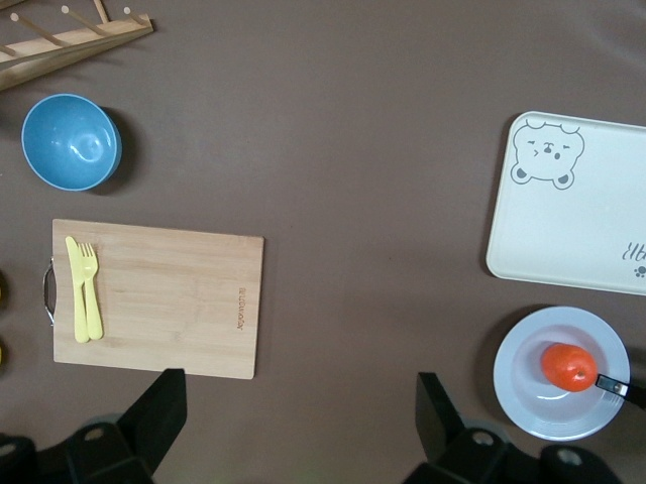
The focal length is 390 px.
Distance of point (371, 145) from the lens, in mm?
Roughly 609 mm.
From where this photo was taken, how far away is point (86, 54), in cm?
57.4 cm, roughly.
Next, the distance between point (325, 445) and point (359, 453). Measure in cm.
Best guess: 6.2 cm.
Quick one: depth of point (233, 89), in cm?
It's about 59.3 cm away.
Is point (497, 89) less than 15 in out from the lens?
no
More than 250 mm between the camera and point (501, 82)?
yes
